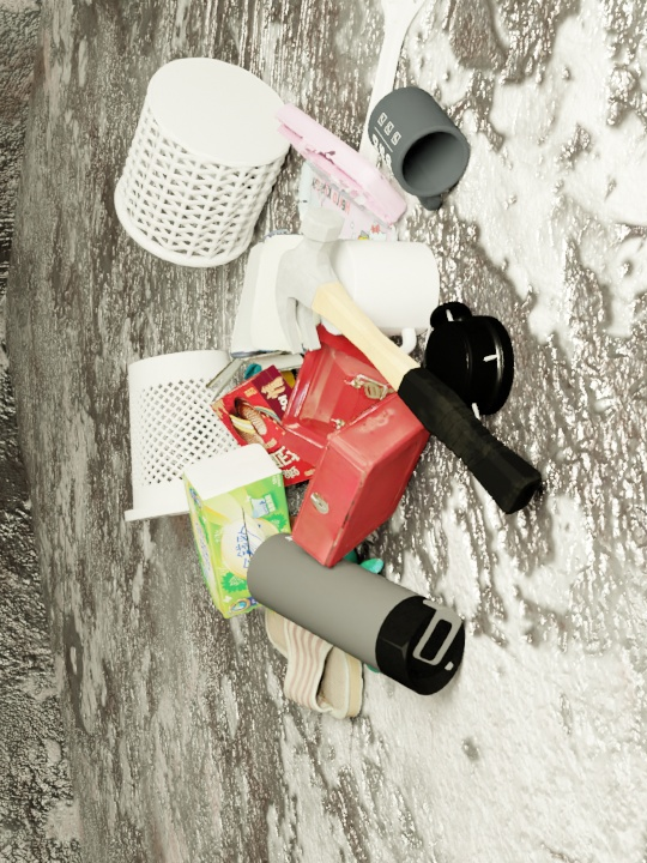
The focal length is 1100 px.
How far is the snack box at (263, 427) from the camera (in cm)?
131.4
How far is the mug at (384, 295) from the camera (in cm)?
106.6
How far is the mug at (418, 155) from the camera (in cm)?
102.0
